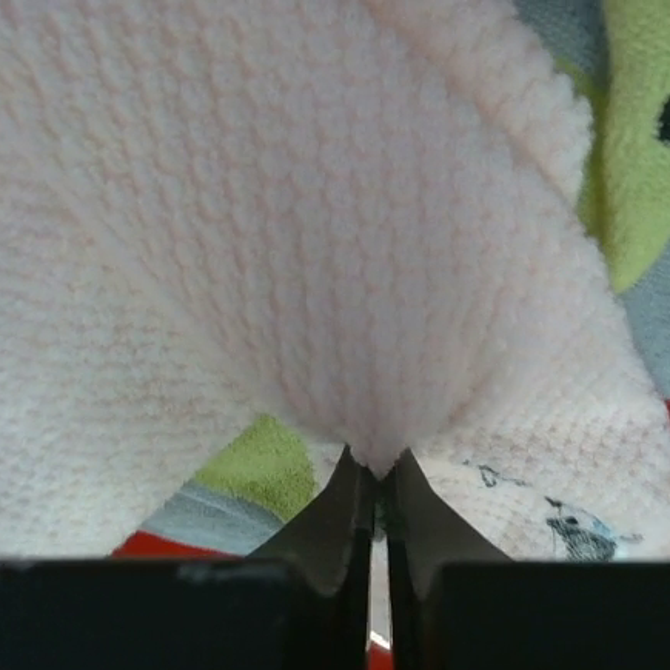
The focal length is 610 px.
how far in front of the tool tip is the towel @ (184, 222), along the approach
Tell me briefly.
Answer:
The axial distance from the jaws to the towel @ (184, 222) is 0.018 m.
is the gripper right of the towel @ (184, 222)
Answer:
yes
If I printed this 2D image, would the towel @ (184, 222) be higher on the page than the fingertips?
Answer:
Yes.
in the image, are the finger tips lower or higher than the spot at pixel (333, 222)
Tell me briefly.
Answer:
The finger tips are lower in the image.
